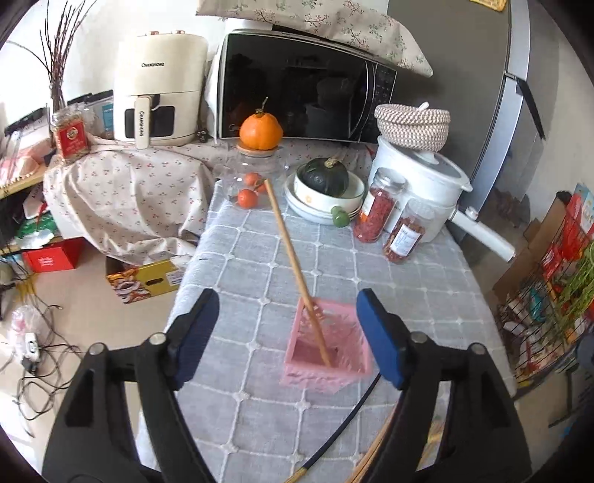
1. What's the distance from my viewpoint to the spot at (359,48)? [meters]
About 0.381 m
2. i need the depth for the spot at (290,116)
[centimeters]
About 48.0 cm
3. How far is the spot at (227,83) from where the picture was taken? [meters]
About 0.375 m
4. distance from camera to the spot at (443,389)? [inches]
About 8.5 in
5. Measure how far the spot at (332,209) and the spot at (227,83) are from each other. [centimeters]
About 33.0 cm
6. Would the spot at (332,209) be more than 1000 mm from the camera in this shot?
No
